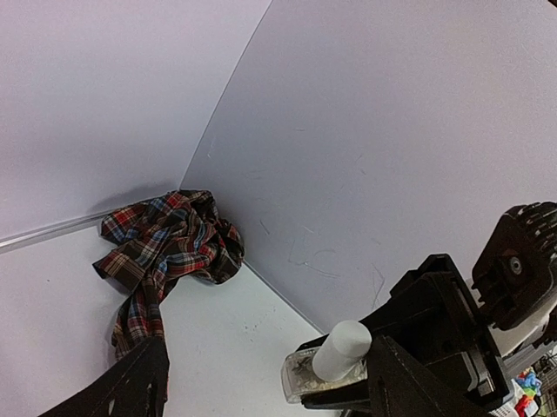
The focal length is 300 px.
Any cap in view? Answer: Yes
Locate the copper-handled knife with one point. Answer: No copper-handled knife visible
